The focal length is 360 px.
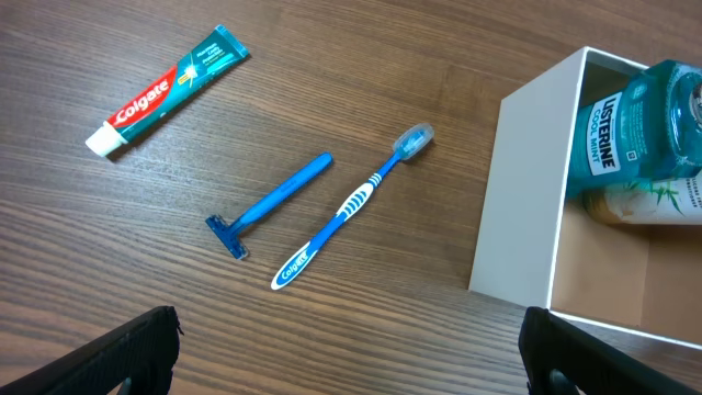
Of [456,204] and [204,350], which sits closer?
[204,350]

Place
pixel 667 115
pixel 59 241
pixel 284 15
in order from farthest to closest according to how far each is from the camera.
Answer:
pixel 284 15
pixel 59 241
pixel 667 115

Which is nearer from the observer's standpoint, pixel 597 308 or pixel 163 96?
pixel 163 96

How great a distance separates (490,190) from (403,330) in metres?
0.15

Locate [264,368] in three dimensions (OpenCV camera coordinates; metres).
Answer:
(-0.069, 0.135, 0.282)

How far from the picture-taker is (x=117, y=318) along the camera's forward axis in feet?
0.88

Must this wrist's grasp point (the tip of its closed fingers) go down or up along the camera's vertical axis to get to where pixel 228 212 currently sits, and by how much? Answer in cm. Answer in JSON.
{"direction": "up", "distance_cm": 2.3}

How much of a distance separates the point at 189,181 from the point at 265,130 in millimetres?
75

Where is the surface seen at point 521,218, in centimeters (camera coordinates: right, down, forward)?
(12.6, 1.5, 26.2)

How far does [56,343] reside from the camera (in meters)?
0.26

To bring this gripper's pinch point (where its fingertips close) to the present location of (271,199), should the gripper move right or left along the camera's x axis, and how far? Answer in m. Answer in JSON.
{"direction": "left", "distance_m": 0.062}

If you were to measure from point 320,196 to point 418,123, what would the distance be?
113mm

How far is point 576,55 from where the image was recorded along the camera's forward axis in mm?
247

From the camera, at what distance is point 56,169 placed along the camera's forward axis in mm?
273

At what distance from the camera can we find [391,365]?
29.8cm

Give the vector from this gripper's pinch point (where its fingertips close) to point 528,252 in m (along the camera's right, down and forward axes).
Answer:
(0.123, 0.004, 0.150)

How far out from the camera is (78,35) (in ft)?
0.94

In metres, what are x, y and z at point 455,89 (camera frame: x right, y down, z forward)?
(0.099, -0.104, 0.337)

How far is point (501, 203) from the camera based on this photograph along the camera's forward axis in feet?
0.97

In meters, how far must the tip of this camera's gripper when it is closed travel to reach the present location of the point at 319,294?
0.21

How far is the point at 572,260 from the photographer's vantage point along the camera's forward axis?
1.097ft

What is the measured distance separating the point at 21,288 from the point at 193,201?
135 mm

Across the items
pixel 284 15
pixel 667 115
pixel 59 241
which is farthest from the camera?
pixel 284 15

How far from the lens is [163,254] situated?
27.9 cm

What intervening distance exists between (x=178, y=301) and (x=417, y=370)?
204 millimetres

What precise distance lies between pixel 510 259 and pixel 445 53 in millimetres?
201
